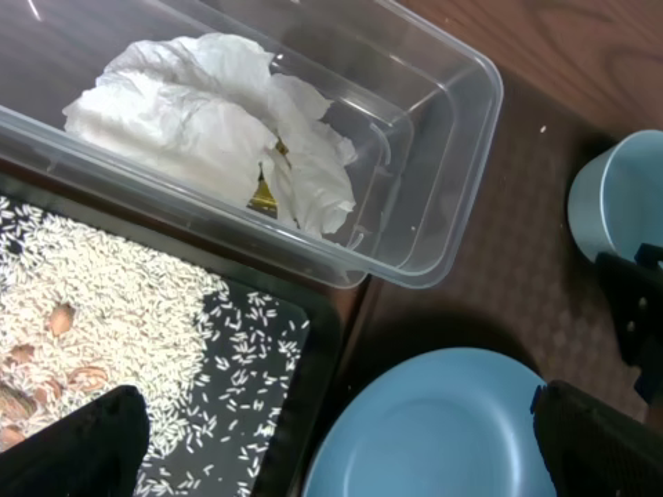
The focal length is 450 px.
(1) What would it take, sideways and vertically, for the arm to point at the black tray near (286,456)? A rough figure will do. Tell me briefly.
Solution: Go 3 centimetres to the left and 17 centimetres down.
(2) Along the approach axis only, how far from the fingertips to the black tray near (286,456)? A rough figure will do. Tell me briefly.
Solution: 13 centimetres ahead.
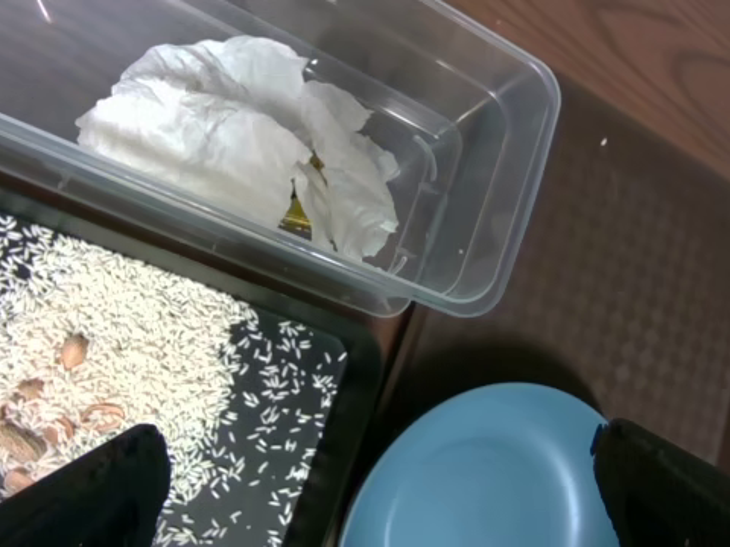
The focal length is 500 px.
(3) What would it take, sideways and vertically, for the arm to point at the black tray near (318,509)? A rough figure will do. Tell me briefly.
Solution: Go 3 centimetres to the left and 18 centimetres down.
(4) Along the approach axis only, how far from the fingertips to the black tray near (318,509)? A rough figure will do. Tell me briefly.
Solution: 13 centimetres ahead.
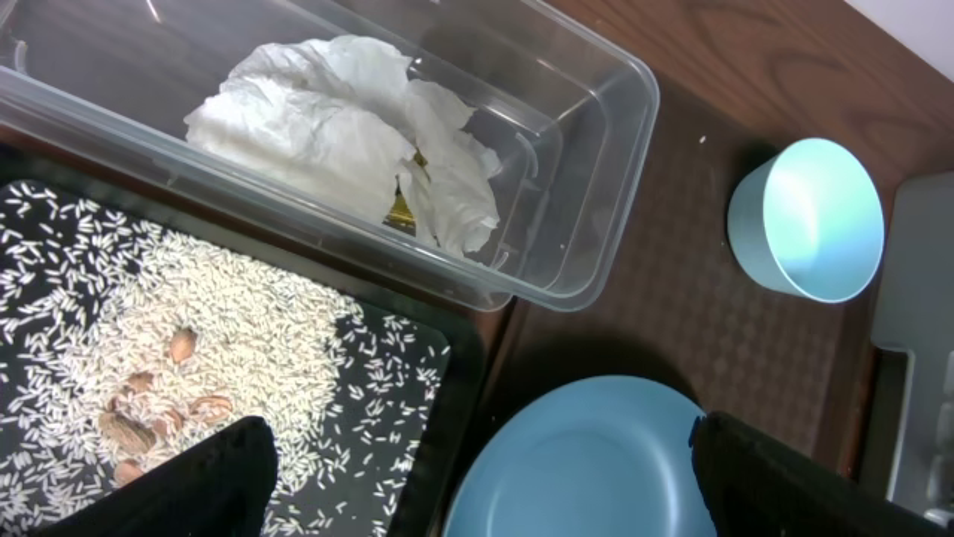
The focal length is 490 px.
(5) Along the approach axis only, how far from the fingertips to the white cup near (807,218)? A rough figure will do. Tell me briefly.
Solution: 30 centimetres ahead.
